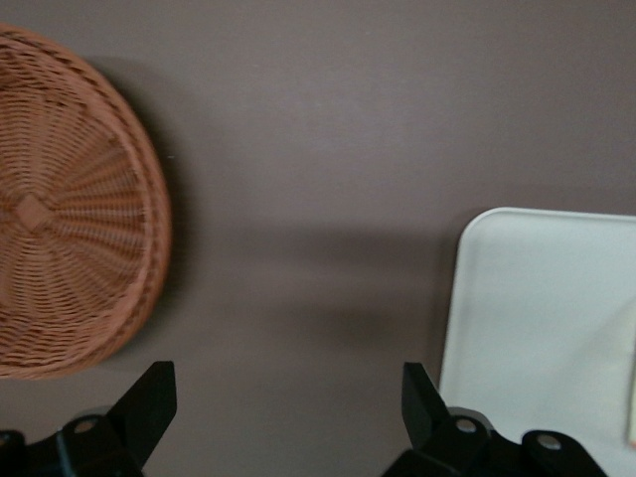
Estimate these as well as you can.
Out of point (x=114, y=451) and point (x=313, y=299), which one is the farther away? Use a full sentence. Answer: Depth comparison of point (x=114, y=451) and point (x=313, y=299): the farther is point (x=313, y=299).
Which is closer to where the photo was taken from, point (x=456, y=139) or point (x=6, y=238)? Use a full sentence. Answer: The nearer to the camera, of point (x=456, y=139) and point (x=6, y=238), is point (x=456, y=139).
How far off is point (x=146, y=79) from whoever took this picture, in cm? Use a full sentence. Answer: Measured from the camera, point (x=146, y=79) is 33.4 cm away.
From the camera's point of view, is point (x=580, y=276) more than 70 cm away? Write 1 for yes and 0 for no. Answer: 0
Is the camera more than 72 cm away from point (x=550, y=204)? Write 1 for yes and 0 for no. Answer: 0
